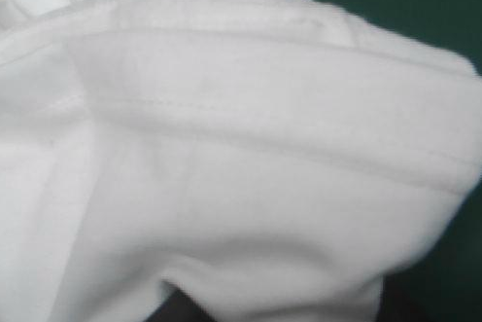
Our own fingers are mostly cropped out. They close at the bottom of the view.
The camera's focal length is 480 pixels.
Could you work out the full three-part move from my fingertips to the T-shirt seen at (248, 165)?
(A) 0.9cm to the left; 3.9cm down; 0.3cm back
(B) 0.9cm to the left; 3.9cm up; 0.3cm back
B
